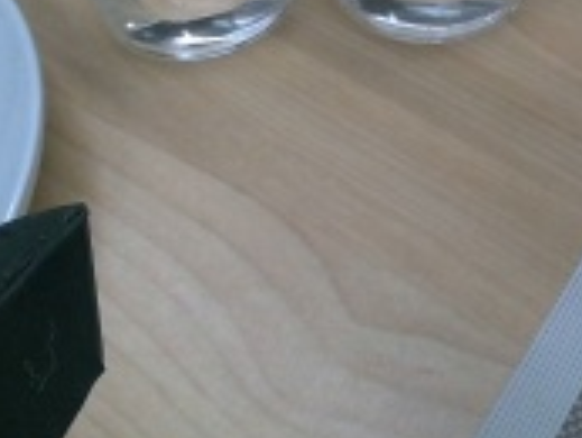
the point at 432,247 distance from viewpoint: 0.181 metres
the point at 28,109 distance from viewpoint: 0.183 metres
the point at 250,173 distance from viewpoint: 0.198 metres
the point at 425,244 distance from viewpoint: 0.182 metres
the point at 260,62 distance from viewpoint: 0.218 metres
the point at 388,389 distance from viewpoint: 0.165 metres
